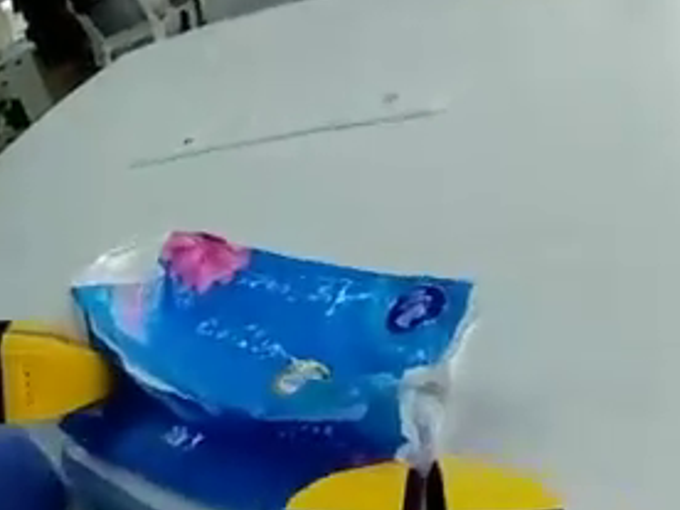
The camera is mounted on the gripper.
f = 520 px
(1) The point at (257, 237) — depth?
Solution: 13 inches
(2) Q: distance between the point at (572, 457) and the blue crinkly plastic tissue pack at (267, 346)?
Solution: 4 inches
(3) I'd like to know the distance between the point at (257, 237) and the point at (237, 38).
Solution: 24 inches
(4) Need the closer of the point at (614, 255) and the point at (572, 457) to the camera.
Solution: the point at (572, 457)
